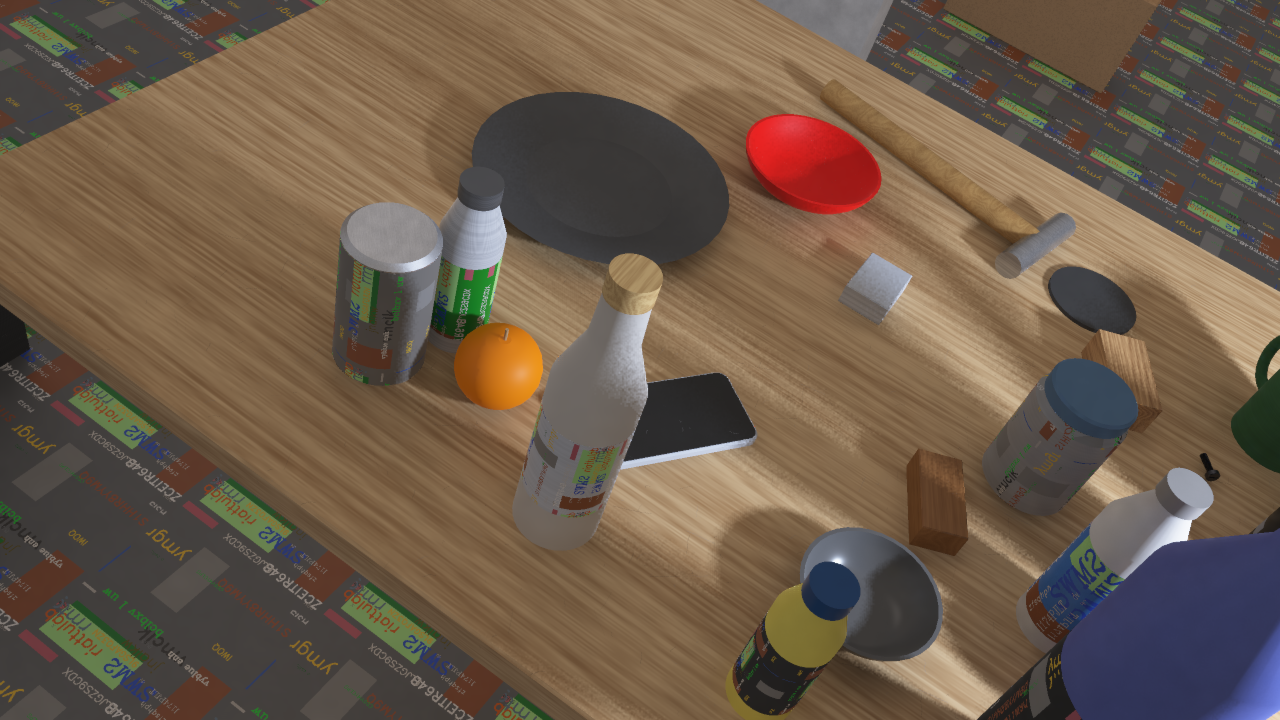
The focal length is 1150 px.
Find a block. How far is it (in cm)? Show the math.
Location: (936, 502)
Edge pixels: (935, 453), (938, 551)
Size in the image = √((938 - 935)² + (551 - 453)²) = 98 px
True size ≈ 7.6 cm
Distance from the camera = focal length × true size / size in the image = 1150 × 7.6 / 98 = 89.2 cm
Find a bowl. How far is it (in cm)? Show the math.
Location: (888, 595)
Edge pixels: (834, 529), (914, 655)
Size in the image = √((914 - 834)² + (655 - 529)²) = 149 px
True size ≈ 9.9 cm
Distance from the camera = focal length × true size / size in the image = 1150 × 9.9 / 149 = 76.4 cm
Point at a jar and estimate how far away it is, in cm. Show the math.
Location: (1059, 436)
Edge pixels: (1002, 499), (1114, 373)
Size in the image = √((1114 - 1002)² + (499 - 373)²) = 169 px
True size ≈ 12.5 cm
Distance from the camera = focal length × true size / size in the image = 1150 × 12.5 / 169 = 85.1 cm
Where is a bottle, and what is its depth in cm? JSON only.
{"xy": [468, 258], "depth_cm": 78.2}
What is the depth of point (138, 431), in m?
1.746
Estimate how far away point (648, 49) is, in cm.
118.9
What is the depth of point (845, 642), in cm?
76.0
